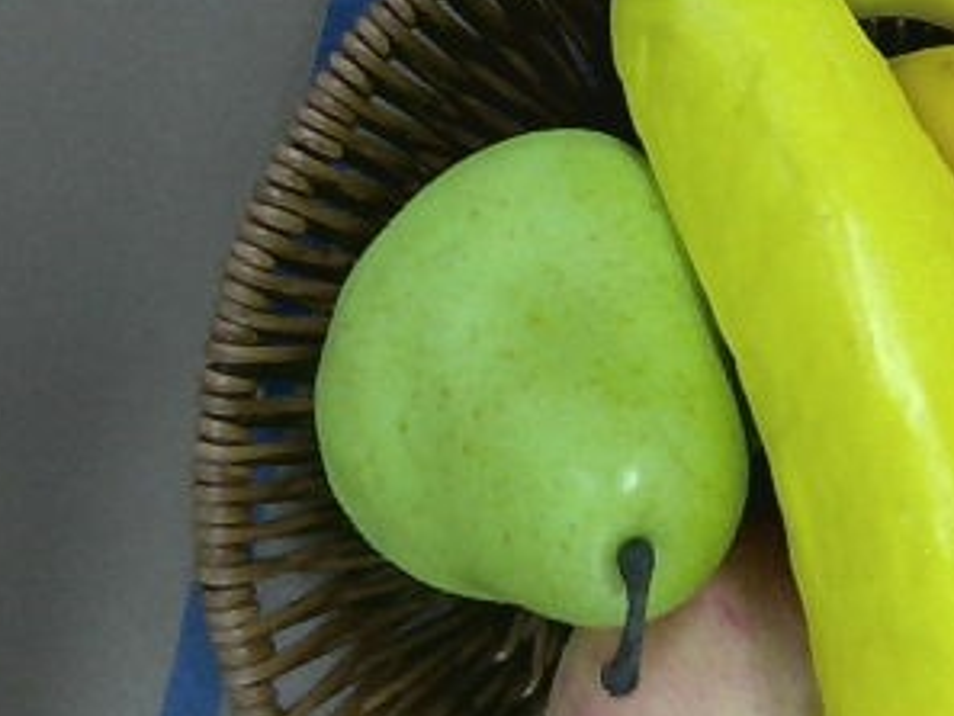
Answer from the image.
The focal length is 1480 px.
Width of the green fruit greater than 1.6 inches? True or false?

true

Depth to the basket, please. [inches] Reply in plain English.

The basket sits about 10.0 inches away.

